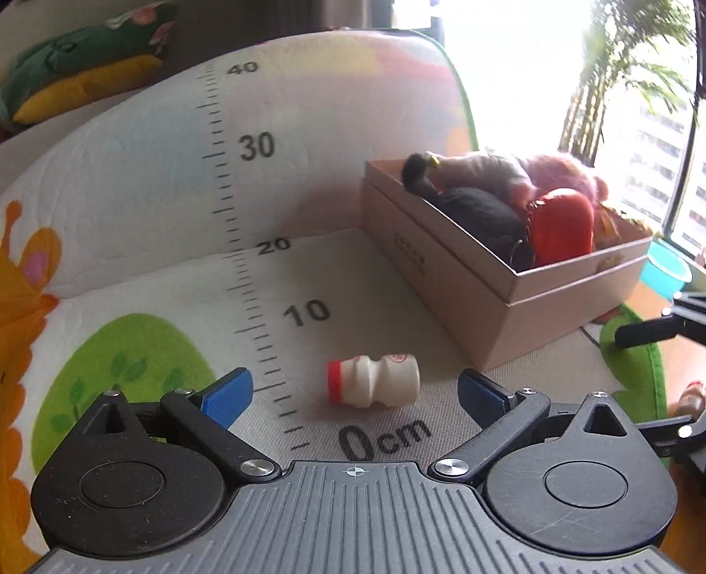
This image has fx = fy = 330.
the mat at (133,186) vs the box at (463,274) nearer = box
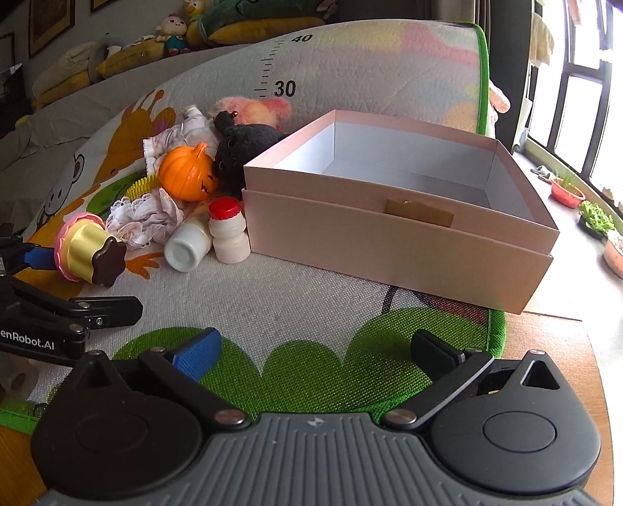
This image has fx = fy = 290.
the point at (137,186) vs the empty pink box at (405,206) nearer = empty pink box at (405,206)
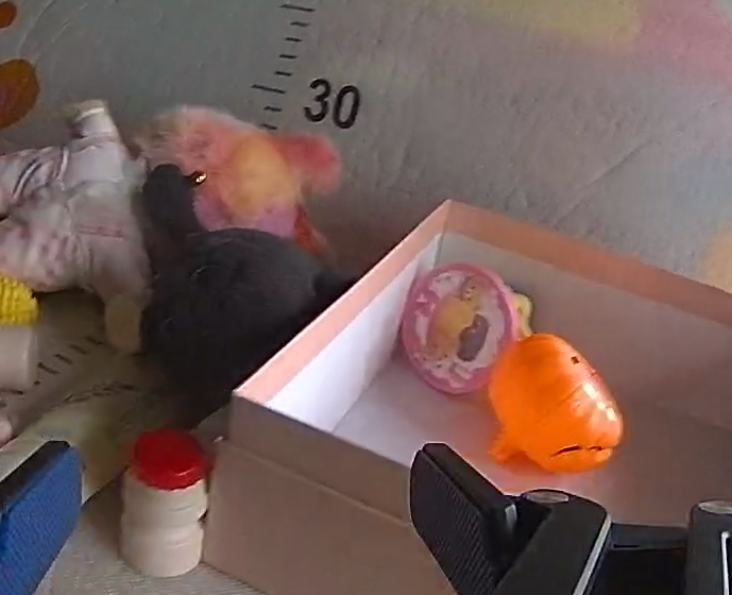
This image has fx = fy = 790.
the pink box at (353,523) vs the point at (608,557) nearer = point at (608,557)
